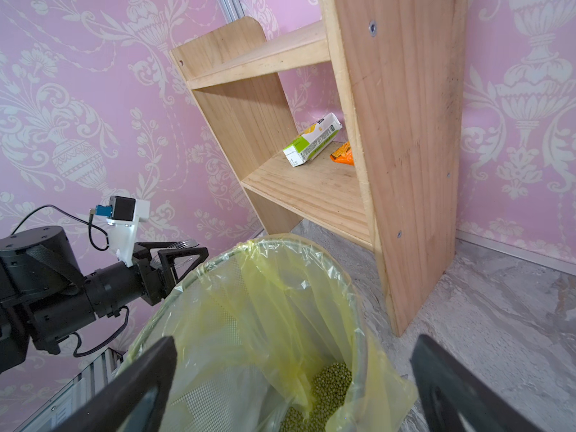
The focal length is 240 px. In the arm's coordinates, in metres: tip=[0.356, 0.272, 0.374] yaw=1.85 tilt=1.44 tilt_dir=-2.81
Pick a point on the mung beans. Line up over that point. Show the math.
Mung beans: pixel (330, 385)
Spot straight below the gripper: (341, 428)
Gap right in the image ≈ -0.052 m
Gap up in the image ≈ 0.118 m
Image right, in the arm's axes = (cos(yaw), sin(yaw)) = (cos(1.85), sin(1.85)) = (-0.276, 0.961)
Image up, in the arm's axes = (-sin(yaw), cos(yaw)) = (-0.961, -0.276)
Move = gap right × image right + gap up × image up = -0.052 × (-0.276, 0.961) + 0.118 × (-0.961, -0.276) = (-0.099, -0.083) m
Target = tip + move = (0.356, 0.272) + (-0.099, -0.083) = (0.257, 0.189) m
Length of the move = √((-0.099)² + (-0.083)²) = 0.129 m
Lined up to begin with (within 0.02 m)? 0.129 ≥ 0.02, so no
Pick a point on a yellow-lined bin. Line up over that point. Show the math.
Yellow-lined bin: pixel (282, 239)
Spot straight below the gripper: (341, 428)
Gap right in the image ≈ -0.041 m
Gap up in the image ≈ 0.163 m
Image right, in the arm's axes = (cos(yaw), sin(yaw)) = (cos(1.85), sin(1.85)) = (-0.276, 0.961)
Image up, in the arm's axes = (-sin(yaw), cos(yaw)) = (-0.961, -0.276)
Move = gap right × image right + gap up × image up = -0.041 × (-0.276, 0.961) + 0.163 × (-0.961, -0.276) = (-0.145, -0.084) m
Target = tip + move = (0.356, 0.272) + (-0.145, -0.084) = (0.211, 0.188) m
Length of the move = √((-0.145)² + (-0.084)²) = 0.168 m
Lined up to begin with (within 0.02 m)? 0.168 ≥ 0.02, so no
